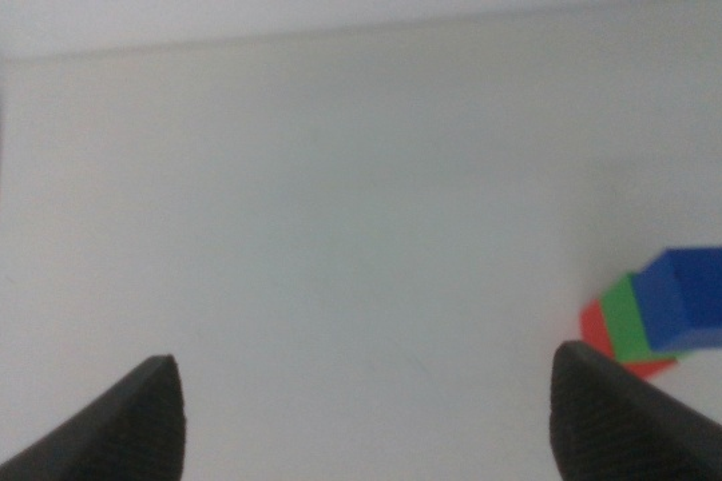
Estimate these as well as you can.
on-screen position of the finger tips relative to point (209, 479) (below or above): above
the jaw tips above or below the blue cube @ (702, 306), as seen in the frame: below
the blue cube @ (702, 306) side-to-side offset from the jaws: 199 millimeters to the right
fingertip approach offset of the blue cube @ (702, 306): 211 millimeters
